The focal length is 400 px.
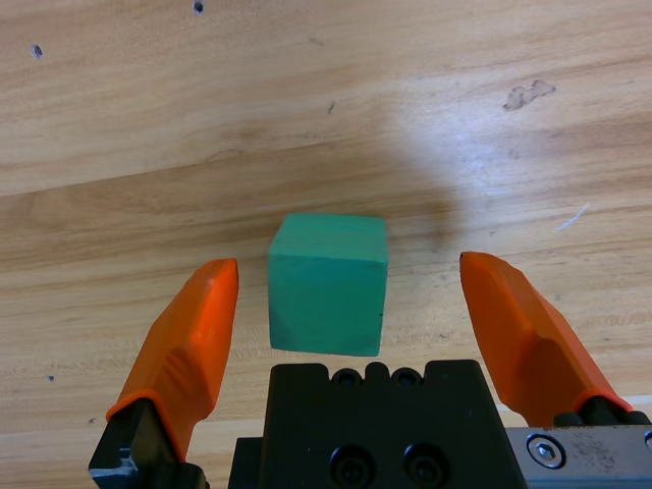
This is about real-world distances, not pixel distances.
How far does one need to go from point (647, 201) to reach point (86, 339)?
0.866ft

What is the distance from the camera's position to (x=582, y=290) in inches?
6.76

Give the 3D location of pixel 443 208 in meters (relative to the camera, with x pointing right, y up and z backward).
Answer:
(0.048, 0.016, -0.163)

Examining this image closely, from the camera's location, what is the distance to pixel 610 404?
0.082 meters

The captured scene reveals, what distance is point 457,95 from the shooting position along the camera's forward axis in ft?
0.477

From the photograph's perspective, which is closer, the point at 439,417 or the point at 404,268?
the point at 439,417

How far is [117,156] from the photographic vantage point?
0.166 m

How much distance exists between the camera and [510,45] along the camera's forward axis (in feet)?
0.451

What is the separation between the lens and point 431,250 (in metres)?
0.170

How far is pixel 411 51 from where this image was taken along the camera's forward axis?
0.141 metres

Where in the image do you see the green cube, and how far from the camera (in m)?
[329, 283], 0.135 m

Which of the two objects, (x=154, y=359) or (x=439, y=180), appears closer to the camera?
(x=154, y=359)

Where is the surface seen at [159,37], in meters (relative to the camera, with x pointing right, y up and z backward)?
(-0.061, 0.078, -0.147)

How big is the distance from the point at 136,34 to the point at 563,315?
0.210 m

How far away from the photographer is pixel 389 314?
0.606 ft

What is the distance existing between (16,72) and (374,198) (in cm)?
15.0

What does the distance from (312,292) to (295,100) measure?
73 millimetres

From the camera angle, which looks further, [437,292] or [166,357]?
[437,292]
